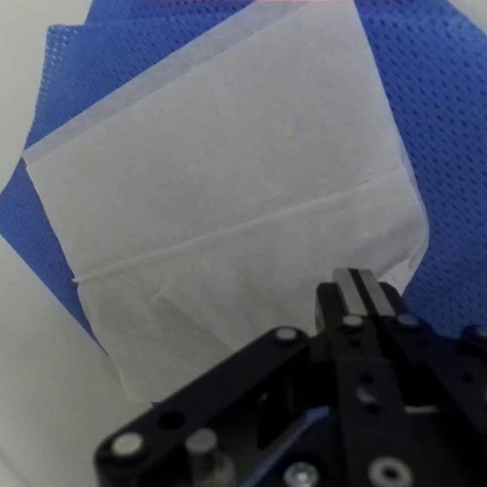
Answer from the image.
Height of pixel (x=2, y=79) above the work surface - 0 mm.
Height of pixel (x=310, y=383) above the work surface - 82 mm.
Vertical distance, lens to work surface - 176 mm.
